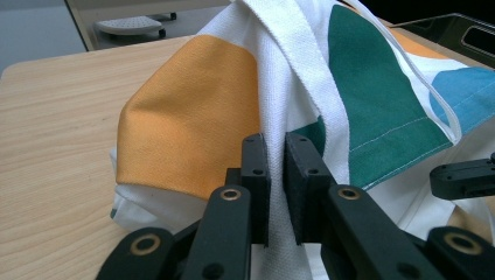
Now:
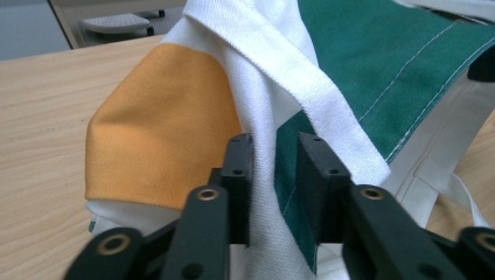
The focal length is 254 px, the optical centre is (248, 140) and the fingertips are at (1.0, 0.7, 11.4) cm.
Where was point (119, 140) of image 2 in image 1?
[152, 127]
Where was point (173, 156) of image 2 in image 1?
[202, 147]
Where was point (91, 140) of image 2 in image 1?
[125, 125]
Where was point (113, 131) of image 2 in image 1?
[147, 118]
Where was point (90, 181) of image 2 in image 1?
[123, 165]
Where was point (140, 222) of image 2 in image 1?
[167, 209]
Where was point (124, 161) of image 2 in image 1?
[156, 148]
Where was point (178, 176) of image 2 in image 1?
[205, 167]
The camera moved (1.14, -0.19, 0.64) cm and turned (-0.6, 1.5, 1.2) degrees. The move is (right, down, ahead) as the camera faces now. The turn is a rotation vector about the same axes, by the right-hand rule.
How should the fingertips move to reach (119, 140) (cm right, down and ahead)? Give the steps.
In image 1: (152, 127)
Lens distortion: small
Corrected for the turn = (152, 127) rotated by (0.6, -1.5, -1.2) degrees = (144, 126)
Parallax in x = 144 - 119 = 25 px
Pixels from centre = 144 - 248 = -104 px
Depth = (focal length * move right - pixels from centre * move ahead) / parallax = (254 * 1.14 - (-104) * 0.64) / 25 = (289.56 - (-66.56)) / 25 = 356.12 / 25 = 14.2 cm
Right of the camera = (x - centre x) * depth / focal length = (119 - 248) * 14.2 / 254 = -7.2 cm
Down from the camera = (y - centre y) * depth / focal length = (140 - 140) * 14.2 / 254 = 0.0 cm
From the fingertips = (right, down, depth) - fingertips = (-7.2, 0.0, 14.2) - (1.0, 0.7, 11.4) = (-8.2, -0.7, 2.8) cm
Between the fingers? no
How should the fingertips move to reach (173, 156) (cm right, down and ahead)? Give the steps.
In image 1: (202, 147)
Lens distortion: small
Corrected for the turn = (202, 147) rotated by (0.6, -1.5, -1.2) degrees = (195, 145)
Parallax in x = 195 - 173 = 22 px
Pixels from centre = 195 - 248 = -53 px
Depth = (focal length * move right - pixels from centre * move ahead) / parallax = (254 * 1.14 - (-53) * 0.64) / 22 = (289.56 - (-33.92)) / 22 = 323.48 / 22 = 14.7 cm
Right of the camera = (x - centre x) * depth / focal length = (173 - 248) * 14.7 / 254 = -4.3 cm
Down from the camera = (y - centre y) * depth / focal length = (156 - 140) * 14.7 / 254 = 0.9 cm
From the fingertips = (right, down, depth) - fingertips = (-4.3, 0.9, 14.7) - (1.0, 0.7, 11.4) = (-5.3, 0.2, 3.3) cm
Between the fingers? no
